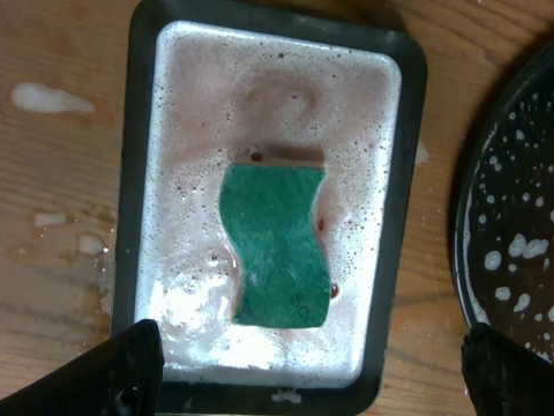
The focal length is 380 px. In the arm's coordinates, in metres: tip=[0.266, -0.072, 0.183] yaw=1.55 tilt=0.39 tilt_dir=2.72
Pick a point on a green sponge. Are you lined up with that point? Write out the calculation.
Green sponge: pixel (277, 245)
Spot straight below the gripper: (274, 234)
Offset right in the picture ≈ 0.002 m
Offset up in the picture ≈ -0.007 m
Picture right, in the arm's axes = (cos(yaw), sin(yaw)) = (cos(1.55), sin(1.55)) = (0.021, 1.000)
Picture up, in the arm's axes = (-sin(yaw), cos(yaw)) = (-1.000, 0.021)
Move = offset right × picture right + offset up × picture up = 0.002 × (0.021, 1.000) + (-0.007) × (-1.000, 0.021) = (0.007, 0.002) m
Target = tip + move = (0.266, -0.072) + (0.007, 0.002) = (0.273, -0.070) m
Distance to move = √(0.007² + 0.002²) = 0.007 m
Lined up (within 0.02 m)? 0.007 < 0.02, so yes
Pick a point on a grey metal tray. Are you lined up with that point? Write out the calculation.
Grey metal tray: pixel (277, 105)
Spot straight below the gripper: (274, 234)
Offset right in the picture ≈ 0.003 m
Offset up in the picture ≈ 0.089 m
Picture right, in the arm's axes = (cos(yaw), sin(yaw)) = (cos(1.55), sin(1.55)) = (0.021, 1.000)
Picture up, in the arm's axes = (-sin(yaw), cos(yaw)) = (-1.000, 0.021)
Move = offset right × picture right + offset up × picture up = 0.003 × (0.021, 1.000) + 0.089 × (-1.000, 0.021) = (-0.089, 0.005) m
Target = tip + move = (0.266, -0.072) + (-0.089, 0.005) = (0.177, -0.067) m
Distance to move = √((-0.089)² + 0.005²) = 0.089 m
Lined up (within 0.02 m)? 0.089 ≥ 0.02, so no
